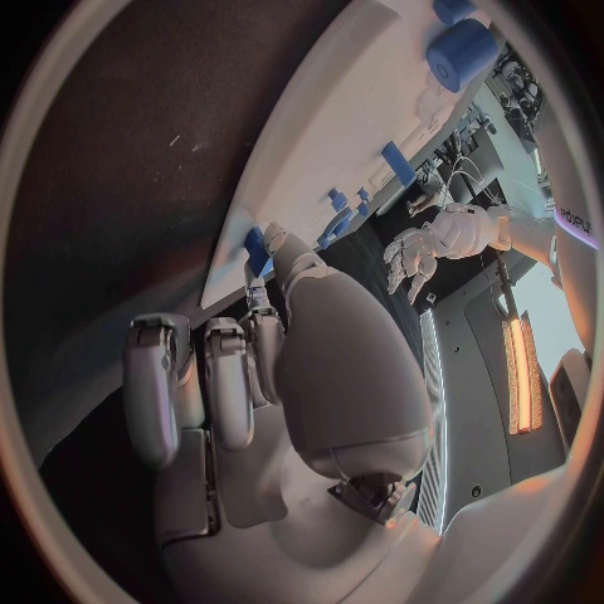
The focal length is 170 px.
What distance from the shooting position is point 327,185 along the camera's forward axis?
115 mm

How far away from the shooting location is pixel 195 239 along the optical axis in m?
0.09

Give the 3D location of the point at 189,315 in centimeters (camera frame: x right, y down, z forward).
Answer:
(-11.0, 1.1, 15.3)

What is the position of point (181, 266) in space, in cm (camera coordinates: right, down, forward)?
(-7.5, -1.9, 9.4)

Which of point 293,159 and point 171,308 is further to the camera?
point 171,308

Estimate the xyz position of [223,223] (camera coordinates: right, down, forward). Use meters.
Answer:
(-0.047, -0.040, 0.098)

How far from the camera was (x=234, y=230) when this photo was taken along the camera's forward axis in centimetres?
10.5

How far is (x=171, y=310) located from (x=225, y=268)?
0.180 feet

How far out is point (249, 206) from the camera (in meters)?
0.08

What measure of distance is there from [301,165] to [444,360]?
2455 millimetres

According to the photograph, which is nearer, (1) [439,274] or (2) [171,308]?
(2) [171,308]

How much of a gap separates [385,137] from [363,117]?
5.8 cm

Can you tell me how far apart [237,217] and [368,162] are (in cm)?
12.1

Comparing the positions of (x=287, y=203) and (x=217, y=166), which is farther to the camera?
(x=287, y=203)

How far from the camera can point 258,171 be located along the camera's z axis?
0.07m

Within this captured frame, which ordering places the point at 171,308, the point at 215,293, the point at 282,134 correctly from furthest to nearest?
the point at 215,293 → the point at 171,308 → the point at 282,134

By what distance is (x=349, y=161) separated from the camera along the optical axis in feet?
0.34

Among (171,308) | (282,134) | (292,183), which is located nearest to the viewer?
(282,134)

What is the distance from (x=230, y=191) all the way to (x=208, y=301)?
0.11 meters

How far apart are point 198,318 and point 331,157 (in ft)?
0.62

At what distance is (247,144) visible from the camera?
0.214ft

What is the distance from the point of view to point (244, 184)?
0.08 metres

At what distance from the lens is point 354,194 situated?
23.5 cm
